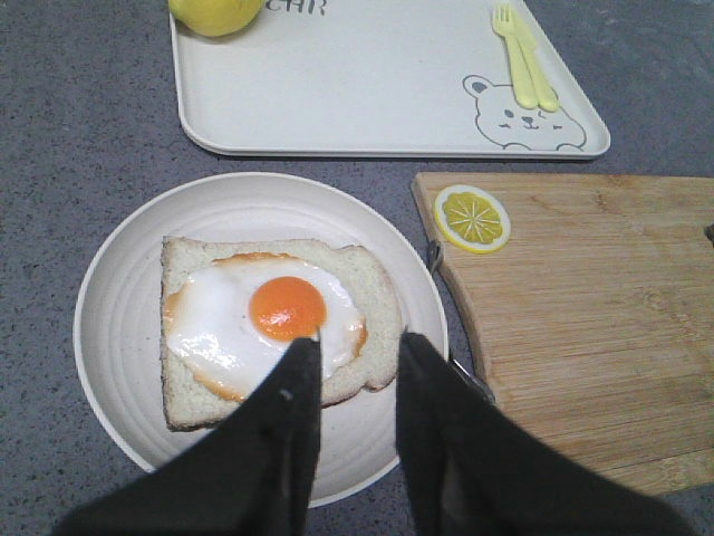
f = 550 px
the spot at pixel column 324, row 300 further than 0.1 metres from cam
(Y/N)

Y

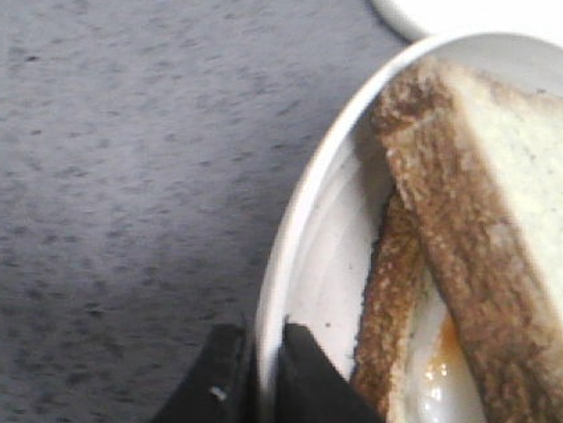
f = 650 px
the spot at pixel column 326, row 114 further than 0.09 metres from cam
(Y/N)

Y

